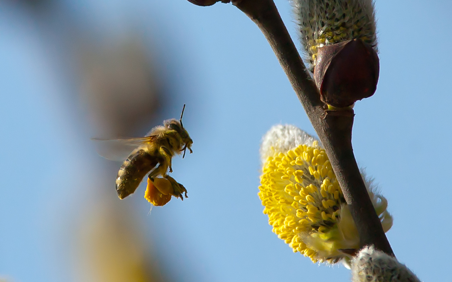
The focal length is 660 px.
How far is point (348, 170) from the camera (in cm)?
7.6
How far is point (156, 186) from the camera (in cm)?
8.9
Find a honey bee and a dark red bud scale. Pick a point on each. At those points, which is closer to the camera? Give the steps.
Honey bee: pixel (152, 158), depth ≈ 9.6 cm
Dark red bud scale: pixel (346, 72), depth ≈ 7.4 cm
Compare the depths: 7.4 < 9.6
Closer to the camera: dark red bud scale
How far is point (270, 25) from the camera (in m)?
0.078
